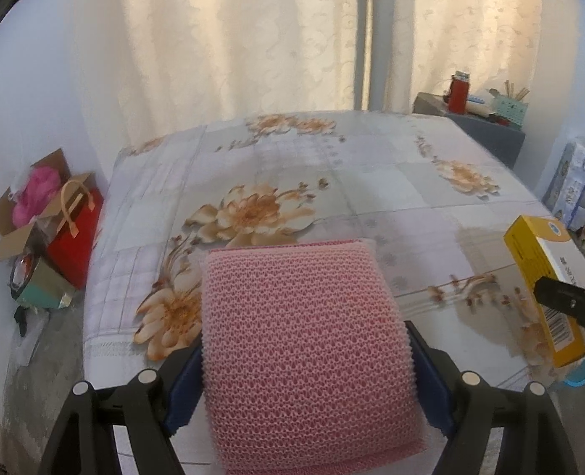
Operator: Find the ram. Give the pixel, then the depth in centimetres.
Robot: Can't see any ram.
